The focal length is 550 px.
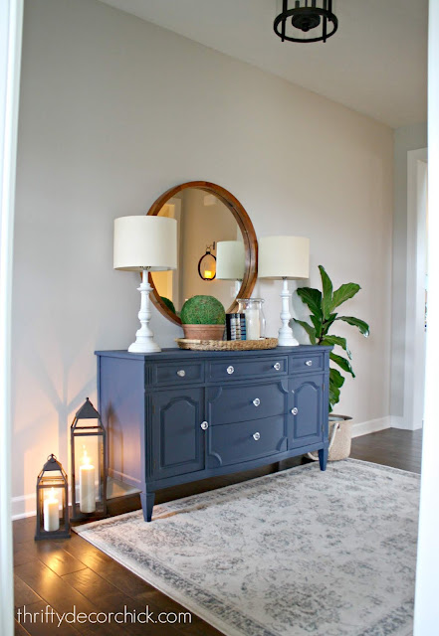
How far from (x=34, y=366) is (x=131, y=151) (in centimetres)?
137

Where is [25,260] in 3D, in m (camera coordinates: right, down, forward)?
(-0.99, -0.29, 2.80)

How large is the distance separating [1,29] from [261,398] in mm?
2521

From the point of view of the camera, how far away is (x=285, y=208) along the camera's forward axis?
13.7 feet

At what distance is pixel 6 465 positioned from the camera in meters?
1.04

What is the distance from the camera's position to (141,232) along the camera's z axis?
9.29 ft

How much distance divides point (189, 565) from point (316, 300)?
2.40m

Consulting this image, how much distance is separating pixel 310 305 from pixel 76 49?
7.60 ft

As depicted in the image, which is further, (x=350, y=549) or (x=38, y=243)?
(x=38, y=243)

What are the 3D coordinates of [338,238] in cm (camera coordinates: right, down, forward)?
(102, -69, 470)

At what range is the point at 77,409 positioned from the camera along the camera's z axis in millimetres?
2986

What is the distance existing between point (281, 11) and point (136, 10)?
2.75 ft

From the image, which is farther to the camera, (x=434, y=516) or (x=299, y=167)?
(x=299, y=167)

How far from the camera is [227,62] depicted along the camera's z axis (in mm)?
3770

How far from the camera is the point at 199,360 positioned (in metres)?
2.91

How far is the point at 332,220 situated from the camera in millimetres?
4641

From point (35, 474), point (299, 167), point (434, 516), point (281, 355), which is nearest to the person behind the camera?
point (434, 516)

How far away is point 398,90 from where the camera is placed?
14.6 ft

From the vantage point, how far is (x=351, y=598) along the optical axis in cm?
196

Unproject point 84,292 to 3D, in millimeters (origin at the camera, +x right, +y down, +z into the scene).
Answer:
(-746, -140, 3021)

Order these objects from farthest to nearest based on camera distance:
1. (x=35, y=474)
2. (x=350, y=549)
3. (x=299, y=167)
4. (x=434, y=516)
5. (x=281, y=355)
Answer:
(x=299, y=167), (x=281, y=355), (x=35, y=474), (x=350, y=549), (x=434, y=516)

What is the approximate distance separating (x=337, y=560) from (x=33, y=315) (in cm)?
186
